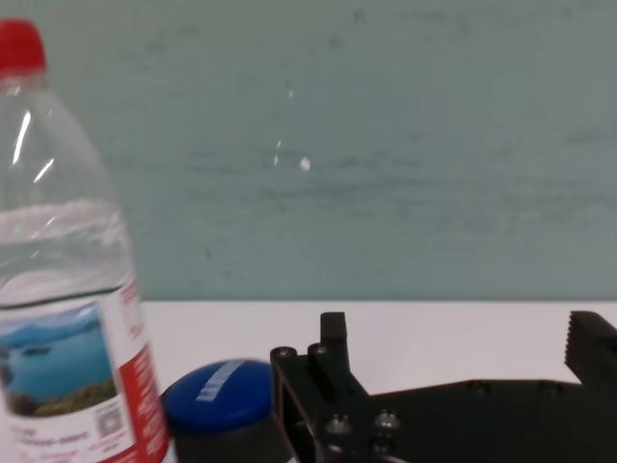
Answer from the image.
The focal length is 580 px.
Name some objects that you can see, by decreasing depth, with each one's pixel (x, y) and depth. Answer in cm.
black bottle with blue lid: [220, 412], 30.4 cm
clear plastic water bottle: [78, 385], 23.1 cm

